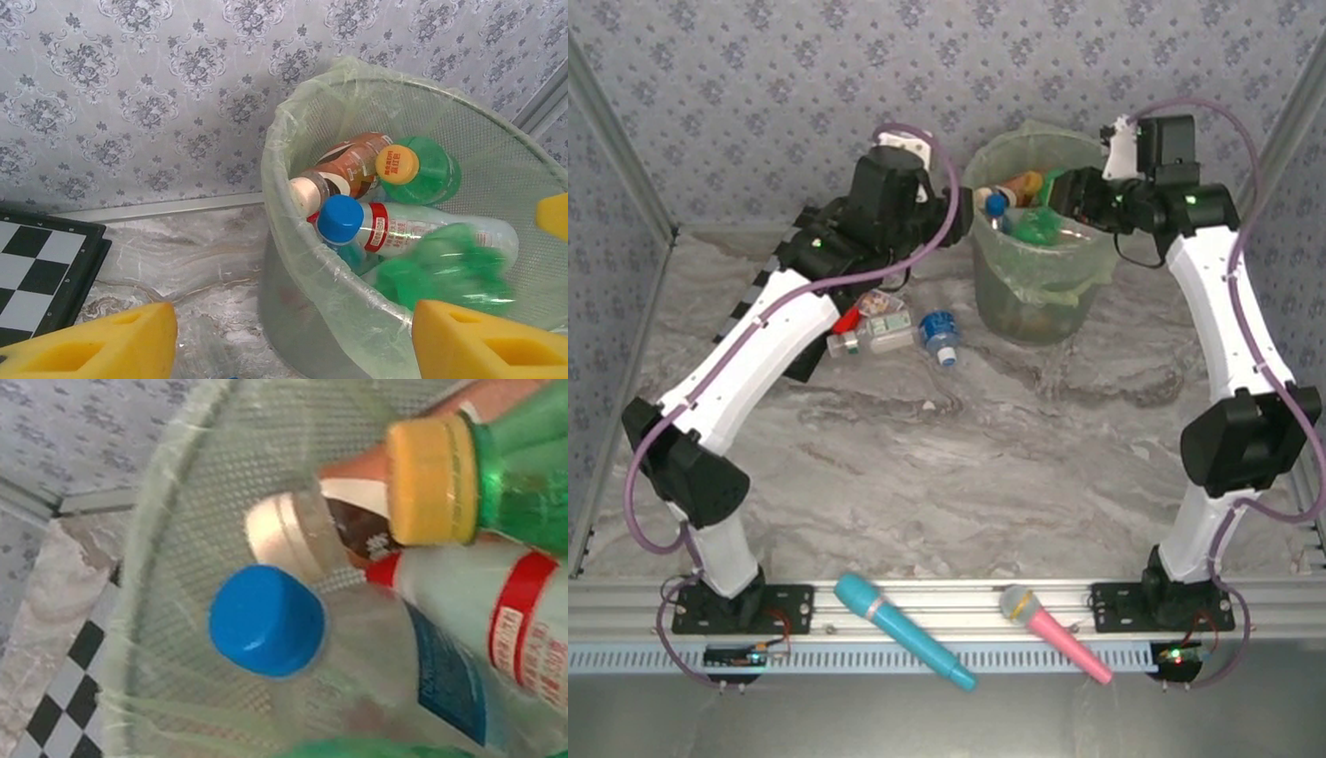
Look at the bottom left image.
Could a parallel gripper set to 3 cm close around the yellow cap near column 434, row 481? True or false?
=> true
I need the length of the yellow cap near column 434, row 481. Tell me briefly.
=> Along its longest axis, the yellow cap near column 434, row 481 measures 2.9 cm.
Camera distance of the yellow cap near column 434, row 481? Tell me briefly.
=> The yellow cap near column 434, row 481 lies at roughly 15.8 cm from the camera.
